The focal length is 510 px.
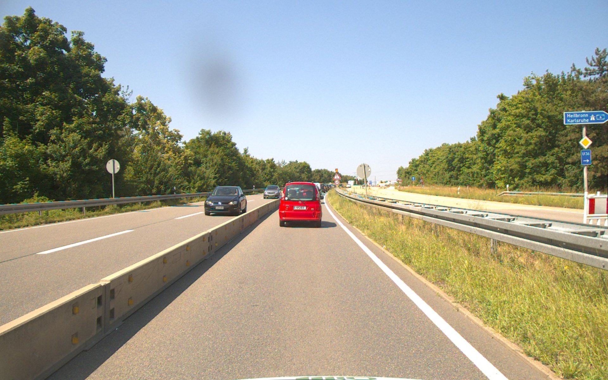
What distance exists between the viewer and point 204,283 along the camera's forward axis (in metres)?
8.04

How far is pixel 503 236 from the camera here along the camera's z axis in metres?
7.82

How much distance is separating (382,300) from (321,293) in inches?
35.5

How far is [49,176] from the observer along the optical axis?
28702mm

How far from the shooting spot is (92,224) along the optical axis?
19.2 m

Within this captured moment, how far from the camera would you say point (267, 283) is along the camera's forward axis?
8260 mm

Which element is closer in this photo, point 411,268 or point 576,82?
point 411,268

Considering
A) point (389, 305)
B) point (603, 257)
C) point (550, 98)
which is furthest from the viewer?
point (550, 98)

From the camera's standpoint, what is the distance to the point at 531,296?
5917 mm

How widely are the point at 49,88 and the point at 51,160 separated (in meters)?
5.67

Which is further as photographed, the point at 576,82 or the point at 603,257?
the point at 576,82

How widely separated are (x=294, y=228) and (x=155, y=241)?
5814 mm

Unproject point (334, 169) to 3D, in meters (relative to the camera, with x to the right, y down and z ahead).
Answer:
(3.56, -2.39, 72.49)

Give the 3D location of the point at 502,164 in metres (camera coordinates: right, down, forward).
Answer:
(18.41, -2.06, 48.77)

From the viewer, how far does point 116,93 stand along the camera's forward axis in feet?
130

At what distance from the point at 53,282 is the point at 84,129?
85.8 ft

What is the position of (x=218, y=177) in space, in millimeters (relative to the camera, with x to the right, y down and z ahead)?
(-11979, -1223, 68102)

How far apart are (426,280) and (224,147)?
68119mm

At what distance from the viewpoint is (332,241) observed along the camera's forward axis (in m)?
14.5

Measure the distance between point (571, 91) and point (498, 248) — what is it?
43.0 meters

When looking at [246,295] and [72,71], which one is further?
[72,71]

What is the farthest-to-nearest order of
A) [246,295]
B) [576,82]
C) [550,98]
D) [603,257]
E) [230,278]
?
1. [550,98]
2. [576,82]
3. [230,278]
4. [246,295]
5. [603,257]

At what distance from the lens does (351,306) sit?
652 centimetres
